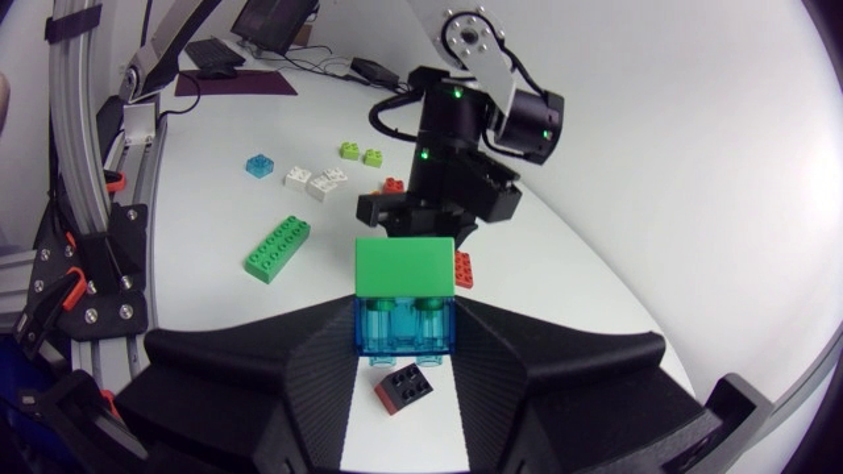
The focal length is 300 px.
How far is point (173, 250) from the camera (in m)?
0.259
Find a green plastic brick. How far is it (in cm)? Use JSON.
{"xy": [405, 269], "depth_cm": 9.3}
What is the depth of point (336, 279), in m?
0.333
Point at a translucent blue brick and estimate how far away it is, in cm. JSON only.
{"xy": [401, 323], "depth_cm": 9.0}
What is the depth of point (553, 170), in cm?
77.7
